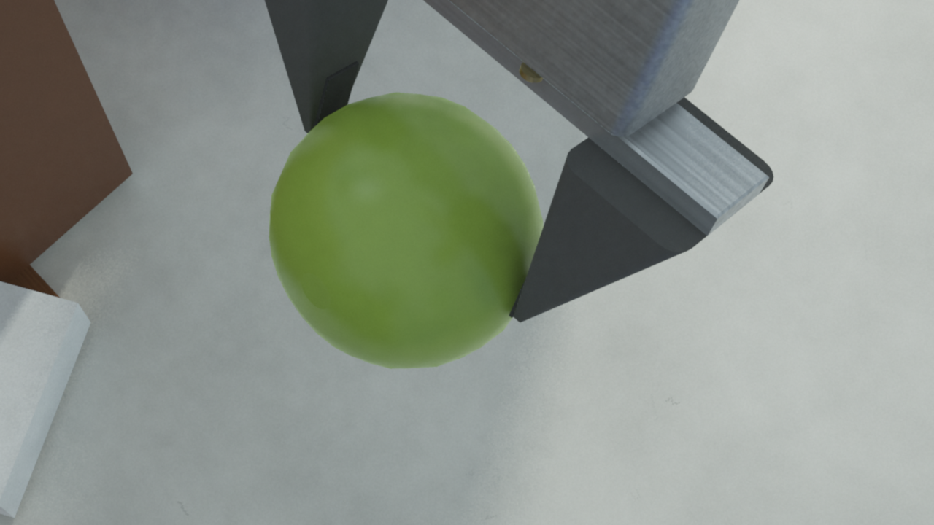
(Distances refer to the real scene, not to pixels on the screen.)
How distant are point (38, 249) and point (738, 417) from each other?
0.836 feet

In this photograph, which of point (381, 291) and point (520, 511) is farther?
point (520, 511)

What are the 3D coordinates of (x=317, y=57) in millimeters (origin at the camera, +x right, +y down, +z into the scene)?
(-33, -45, 338)

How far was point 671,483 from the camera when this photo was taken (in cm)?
53.1

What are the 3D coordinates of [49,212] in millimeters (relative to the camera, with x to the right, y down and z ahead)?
(-145, -17, 538)

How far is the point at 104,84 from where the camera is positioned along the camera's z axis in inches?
22.95

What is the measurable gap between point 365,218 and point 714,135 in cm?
7.6

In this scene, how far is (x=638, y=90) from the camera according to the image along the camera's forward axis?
10.86 inches

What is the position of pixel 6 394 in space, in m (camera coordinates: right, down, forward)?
(-0.153, 0.044, 0.515)

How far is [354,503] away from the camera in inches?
20.74

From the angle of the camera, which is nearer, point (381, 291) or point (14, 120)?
point (381, 291)

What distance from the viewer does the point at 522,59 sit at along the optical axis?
0.29 m

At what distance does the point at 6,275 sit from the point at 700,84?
0.868 ft

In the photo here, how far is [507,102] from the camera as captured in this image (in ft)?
1.91

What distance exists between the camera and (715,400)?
1.777 ft

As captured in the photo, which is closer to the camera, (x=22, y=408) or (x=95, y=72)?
(x=22, y=408)

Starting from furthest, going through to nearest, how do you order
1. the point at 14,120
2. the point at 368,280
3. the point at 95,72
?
the point at 95,72, the point at 14,120, the point at 368,280

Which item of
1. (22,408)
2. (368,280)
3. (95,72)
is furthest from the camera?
(95,72)

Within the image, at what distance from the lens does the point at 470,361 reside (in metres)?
0.55

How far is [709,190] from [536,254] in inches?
1.81

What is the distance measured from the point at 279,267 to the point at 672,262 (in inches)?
9.59

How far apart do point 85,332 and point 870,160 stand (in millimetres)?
293

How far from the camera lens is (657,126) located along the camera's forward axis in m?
0.29
